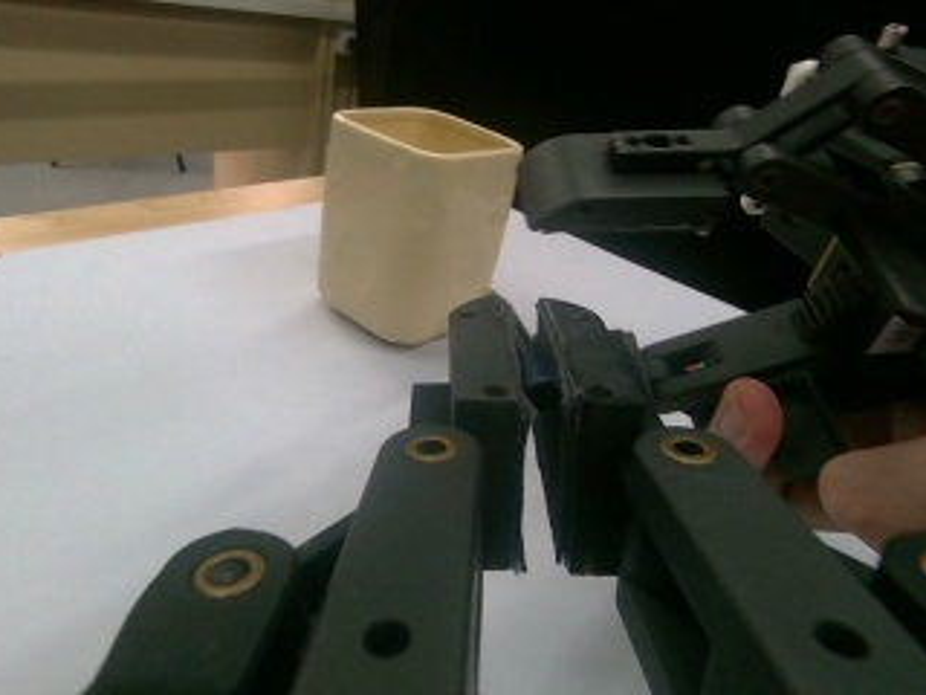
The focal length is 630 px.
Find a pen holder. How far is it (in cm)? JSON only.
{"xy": [421, 169], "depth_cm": 29.6}
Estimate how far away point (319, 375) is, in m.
0.319
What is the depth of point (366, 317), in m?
0.349
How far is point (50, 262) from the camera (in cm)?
36.3
